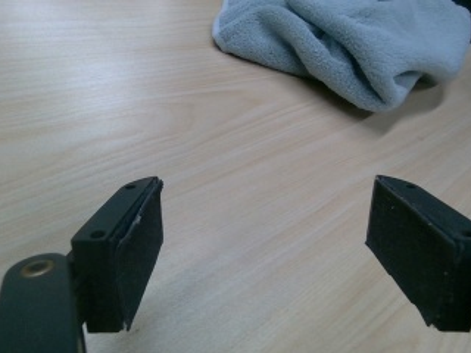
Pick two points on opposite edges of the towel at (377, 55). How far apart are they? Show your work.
Real span ≈ 21.8 cm
Edge pixels: (239, 55), (464, 55)
Span in the image = 464 − 239 = 225 px
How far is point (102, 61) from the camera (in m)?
0.231
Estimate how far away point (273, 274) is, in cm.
15.7
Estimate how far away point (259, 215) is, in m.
0.179
